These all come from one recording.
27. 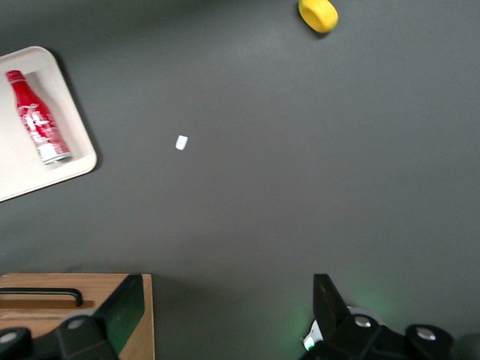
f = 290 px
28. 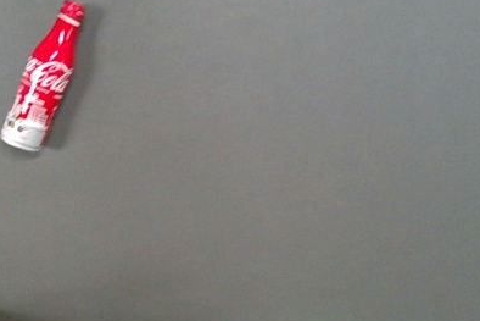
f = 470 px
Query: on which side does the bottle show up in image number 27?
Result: left
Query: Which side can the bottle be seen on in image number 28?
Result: left
